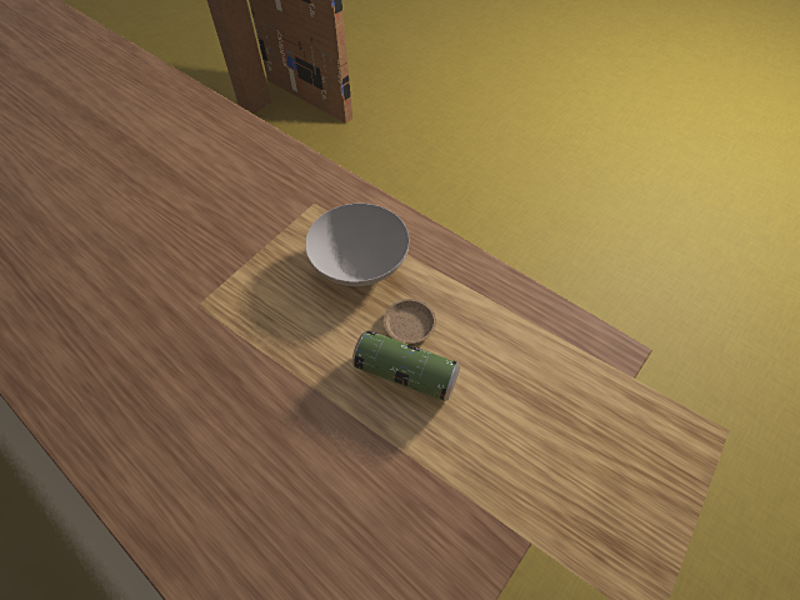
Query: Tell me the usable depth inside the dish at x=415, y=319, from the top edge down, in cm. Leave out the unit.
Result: 0.9
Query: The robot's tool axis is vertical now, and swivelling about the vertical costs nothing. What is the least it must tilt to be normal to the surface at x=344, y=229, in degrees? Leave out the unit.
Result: 40
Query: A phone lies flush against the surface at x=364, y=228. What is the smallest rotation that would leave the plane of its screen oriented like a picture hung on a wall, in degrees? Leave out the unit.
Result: 52
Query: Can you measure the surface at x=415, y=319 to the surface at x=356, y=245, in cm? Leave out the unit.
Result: 16.8
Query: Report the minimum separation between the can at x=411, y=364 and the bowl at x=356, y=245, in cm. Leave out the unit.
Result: 7.4
